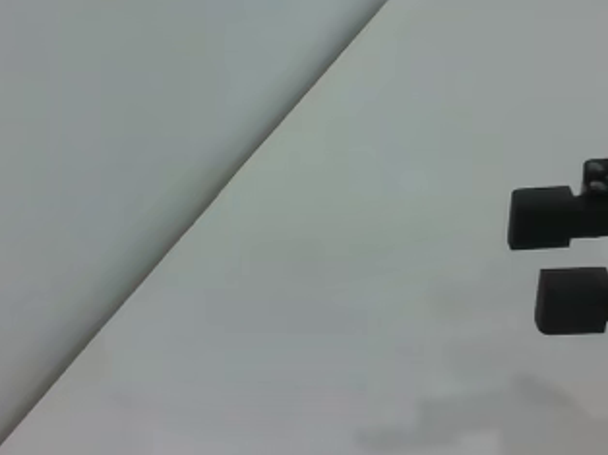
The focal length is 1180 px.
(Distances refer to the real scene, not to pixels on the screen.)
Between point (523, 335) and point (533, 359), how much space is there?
0.044 feet

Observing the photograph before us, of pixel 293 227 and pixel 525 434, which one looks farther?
pixel 293 227

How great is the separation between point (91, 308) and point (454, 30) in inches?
12.37

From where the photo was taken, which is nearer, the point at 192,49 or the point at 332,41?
the point at 192,49

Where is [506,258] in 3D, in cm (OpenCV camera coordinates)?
(9.0, 1.4, 54.2)

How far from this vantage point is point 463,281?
52.8 cm

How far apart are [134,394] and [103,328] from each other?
4.0 centimetres

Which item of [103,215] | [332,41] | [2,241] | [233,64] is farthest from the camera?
[332,41]

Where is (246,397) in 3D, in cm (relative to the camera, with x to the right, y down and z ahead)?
(-2.3, 6.7, 47.0)

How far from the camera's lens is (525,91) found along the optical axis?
25.84 inches

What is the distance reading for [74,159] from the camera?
0.467 metres

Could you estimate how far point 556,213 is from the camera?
1.302ft

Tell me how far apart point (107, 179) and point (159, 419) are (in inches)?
4.13

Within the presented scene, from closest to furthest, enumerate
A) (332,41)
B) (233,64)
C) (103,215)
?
(103,215), (233,64), (332,41)

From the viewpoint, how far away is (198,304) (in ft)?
1.684

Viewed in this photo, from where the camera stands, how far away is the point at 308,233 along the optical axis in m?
0.555

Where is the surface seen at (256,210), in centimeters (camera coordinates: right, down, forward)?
(-2.3, -0.8, 56.8)

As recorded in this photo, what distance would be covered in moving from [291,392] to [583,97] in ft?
0.898

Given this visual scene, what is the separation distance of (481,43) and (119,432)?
0.356 metres

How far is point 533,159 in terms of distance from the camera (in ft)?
1.982

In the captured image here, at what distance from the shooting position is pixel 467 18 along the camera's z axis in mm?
726

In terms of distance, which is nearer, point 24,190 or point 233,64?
point 24,190

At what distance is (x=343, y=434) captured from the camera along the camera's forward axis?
0.456 m
